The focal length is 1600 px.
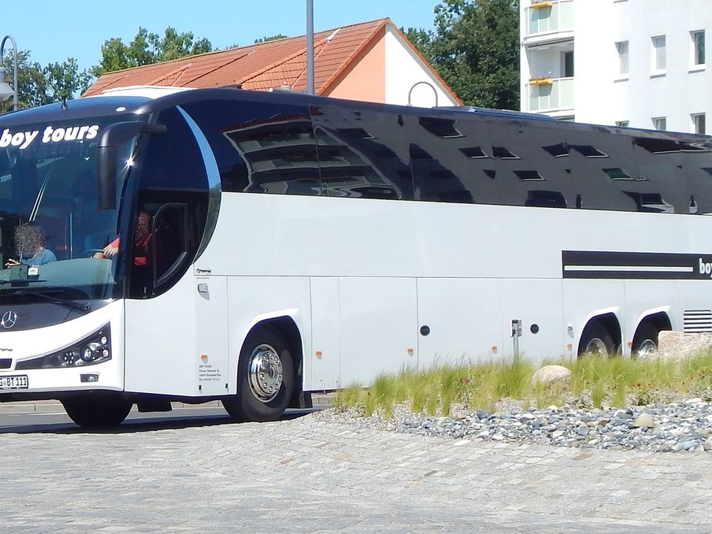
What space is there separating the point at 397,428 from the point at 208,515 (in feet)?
12.4

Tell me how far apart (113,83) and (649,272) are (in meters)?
51.3

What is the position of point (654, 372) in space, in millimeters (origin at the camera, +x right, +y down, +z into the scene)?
(2987, 1059, 16112)

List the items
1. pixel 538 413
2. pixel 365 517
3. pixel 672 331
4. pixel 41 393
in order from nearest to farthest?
1. pixel 365 517
2. pixel 538 413
3. pixel 41 393
4. pixel 672 331

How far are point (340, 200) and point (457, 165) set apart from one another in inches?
93.7

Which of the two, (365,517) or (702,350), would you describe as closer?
(365,517)

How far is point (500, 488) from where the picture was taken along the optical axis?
438 inches

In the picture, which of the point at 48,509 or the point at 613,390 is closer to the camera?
the point at 48,509

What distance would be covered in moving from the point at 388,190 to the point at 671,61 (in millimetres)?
45886

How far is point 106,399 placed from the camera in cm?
1751

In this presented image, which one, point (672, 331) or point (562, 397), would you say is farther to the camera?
point (672, 331)

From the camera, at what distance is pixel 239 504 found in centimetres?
1104

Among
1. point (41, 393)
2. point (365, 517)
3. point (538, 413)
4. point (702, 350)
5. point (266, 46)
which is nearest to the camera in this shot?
point (365, 517)

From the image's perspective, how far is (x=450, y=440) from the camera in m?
12.8

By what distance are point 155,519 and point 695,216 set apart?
54.3 ft

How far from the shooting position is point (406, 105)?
2070cm

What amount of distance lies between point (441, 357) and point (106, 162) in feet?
21.4

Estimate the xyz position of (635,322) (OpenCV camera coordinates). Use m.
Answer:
(4.13, 0.82, 23.78)

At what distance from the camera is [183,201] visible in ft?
55.9

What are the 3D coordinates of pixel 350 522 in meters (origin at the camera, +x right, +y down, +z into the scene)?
(-0.04, 1.60, 10.04)

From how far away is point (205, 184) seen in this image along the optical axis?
1734 cm

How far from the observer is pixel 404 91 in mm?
58892

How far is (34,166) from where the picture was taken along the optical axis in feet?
56.2
